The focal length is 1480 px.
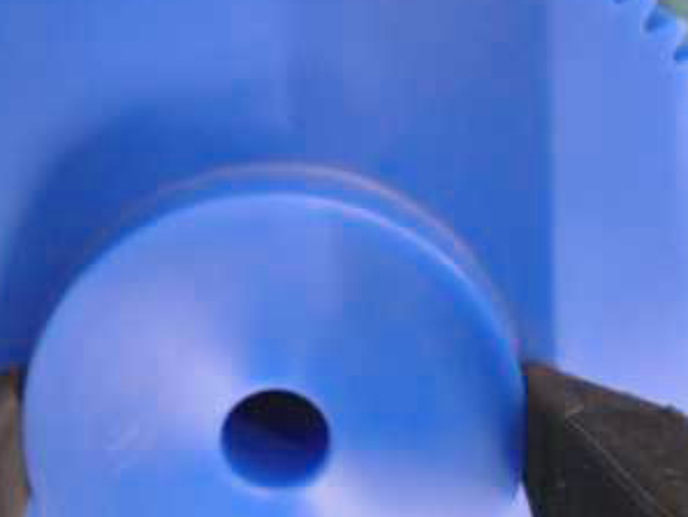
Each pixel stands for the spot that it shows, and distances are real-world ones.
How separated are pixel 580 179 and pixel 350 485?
0.042m

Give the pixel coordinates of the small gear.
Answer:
(274,341)

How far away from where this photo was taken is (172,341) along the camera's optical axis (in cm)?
15.1

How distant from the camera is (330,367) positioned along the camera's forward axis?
15.2 cm

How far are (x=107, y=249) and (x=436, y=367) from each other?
1.41 inches

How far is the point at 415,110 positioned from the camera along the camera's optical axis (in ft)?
0.527

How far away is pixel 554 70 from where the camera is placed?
0.528 ft

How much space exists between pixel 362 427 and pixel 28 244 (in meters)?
0.042

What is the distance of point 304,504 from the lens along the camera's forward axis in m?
0.156

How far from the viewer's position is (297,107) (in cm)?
15.9

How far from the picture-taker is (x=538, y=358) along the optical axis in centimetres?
16.8

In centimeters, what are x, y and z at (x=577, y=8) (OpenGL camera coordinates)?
(2.5, 2.7, -15.9)

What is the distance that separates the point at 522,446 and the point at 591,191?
3.0 centimetres

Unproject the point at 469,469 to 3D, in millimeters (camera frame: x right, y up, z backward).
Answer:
(13, -22, -155)

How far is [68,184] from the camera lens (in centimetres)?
16.0
